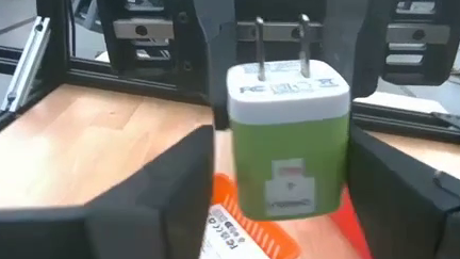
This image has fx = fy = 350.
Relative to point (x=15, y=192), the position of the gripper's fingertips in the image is higher.
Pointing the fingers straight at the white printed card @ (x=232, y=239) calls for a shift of 0.029 metres to the left and 0.172 metres down.
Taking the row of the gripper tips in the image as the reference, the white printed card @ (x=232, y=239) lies below it.
